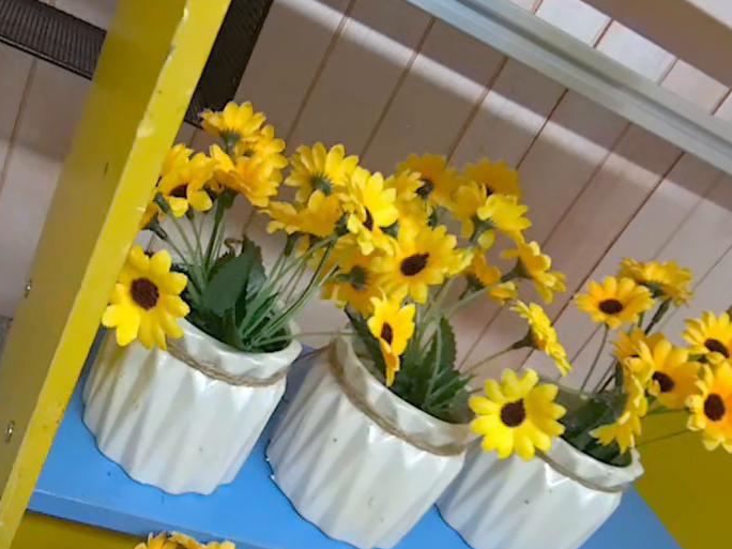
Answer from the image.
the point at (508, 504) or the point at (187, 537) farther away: the point at (508, 504)
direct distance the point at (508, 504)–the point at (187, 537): 195 mm
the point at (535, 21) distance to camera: 621 mm
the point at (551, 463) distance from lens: 418 mm
